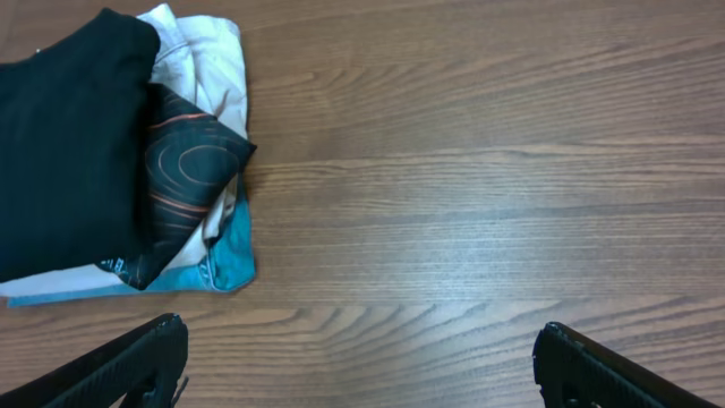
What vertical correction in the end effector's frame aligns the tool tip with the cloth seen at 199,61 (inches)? 1.4 inches up.
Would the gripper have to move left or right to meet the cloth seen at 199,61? Left.
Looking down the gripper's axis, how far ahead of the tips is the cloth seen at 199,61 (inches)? About 14.2 inches.
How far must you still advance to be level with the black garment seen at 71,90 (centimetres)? About 21.1 centimetres.
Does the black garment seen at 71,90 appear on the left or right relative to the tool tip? Left.
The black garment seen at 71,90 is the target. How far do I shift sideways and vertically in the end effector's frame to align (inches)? 8.6 inches to the left, 1.2 inches up.
